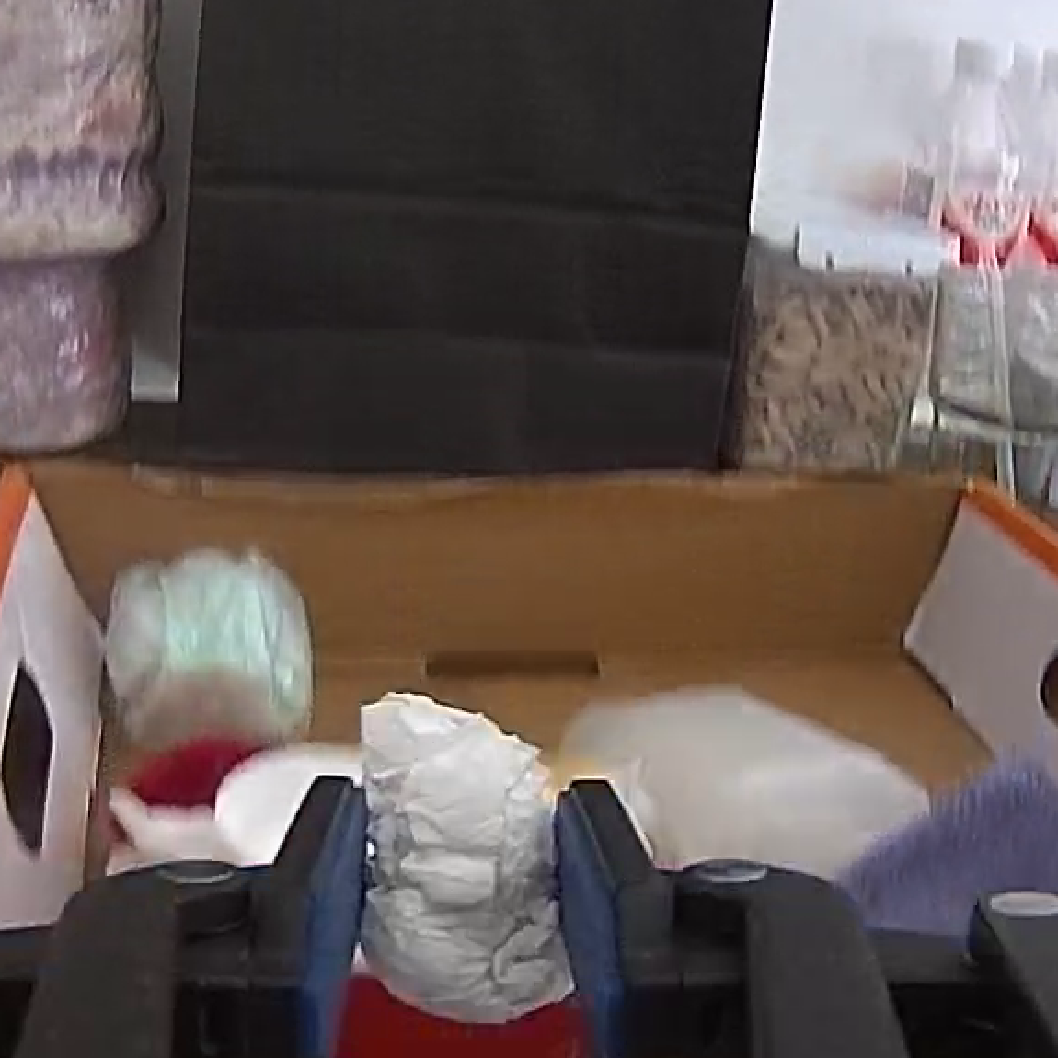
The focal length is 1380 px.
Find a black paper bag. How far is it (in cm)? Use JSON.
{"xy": [479, 127], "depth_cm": 59.2}
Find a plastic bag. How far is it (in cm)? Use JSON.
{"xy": [736, 762], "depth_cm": 32.1}
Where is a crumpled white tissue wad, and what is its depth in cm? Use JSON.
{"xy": [460, 854], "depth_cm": 13.7}
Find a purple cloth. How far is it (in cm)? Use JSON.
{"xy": [1012, 863], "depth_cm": 21.1}
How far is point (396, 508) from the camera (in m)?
0.432
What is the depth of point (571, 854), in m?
0.128
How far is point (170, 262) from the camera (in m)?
0.662
